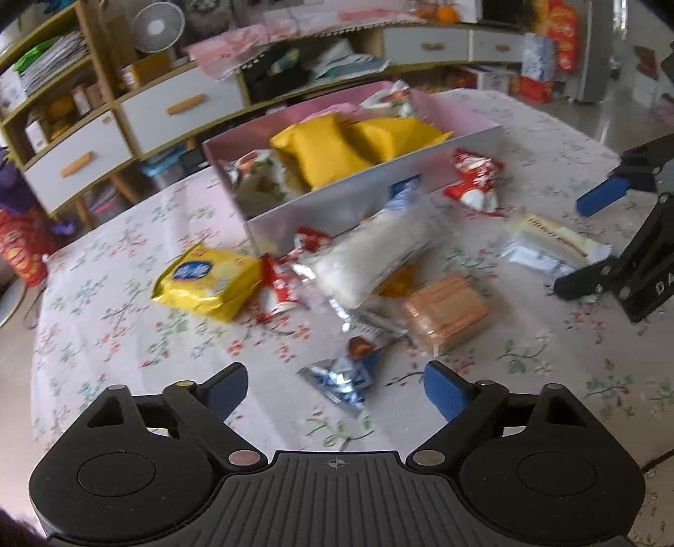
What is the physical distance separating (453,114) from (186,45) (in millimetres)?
1043

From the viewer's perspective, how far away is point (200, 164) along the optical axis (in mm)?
830

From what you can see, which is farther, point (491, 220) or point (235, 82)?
point (235, 82)

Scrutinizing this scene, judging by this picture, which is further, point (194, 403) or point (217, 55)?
point (217, 55)

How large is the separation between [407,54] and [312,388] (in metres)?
1.273

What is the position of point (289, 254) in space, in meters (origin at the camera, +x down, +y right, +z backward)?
(-0.024, -0.032, -0.203)

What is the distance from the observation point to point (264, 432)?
156 mm

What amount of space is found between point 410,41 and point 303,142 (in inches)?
43.67

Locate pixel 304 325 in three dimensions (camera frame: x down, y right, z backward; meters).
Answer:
(0.022, -0.021, -0.196)

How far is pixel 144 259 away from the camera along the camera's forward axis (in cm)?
26.2

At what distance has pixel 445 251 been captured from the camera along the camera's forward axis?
0.699ft

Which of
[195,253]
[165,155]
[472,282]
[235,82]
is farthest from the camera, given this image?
[165,155]

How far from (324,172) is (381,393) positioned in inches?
6.49

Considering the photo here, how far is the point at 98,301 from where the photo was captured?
23.7 cm

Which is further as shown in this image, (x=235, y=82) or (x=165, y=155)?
(x=165, y=155)

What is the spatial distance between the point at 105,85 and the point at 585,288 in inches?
43.19

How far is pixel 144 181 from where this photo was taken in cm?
91.6

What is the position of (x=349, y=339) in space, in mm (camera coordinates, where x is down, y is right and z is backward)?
(28, 7, -182)

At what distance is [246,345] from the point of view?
19.2cm

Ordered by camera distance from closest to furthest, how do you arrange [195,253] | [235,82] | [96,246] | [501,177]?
1. [195,253]
2. [501,177]
3. [96,246]
4. [235,82]

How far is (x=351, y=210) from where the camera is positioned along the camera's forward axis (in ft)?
0.743

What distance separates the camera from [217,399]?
10.3cm

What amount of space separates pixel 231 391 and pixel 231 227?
0.192 metres
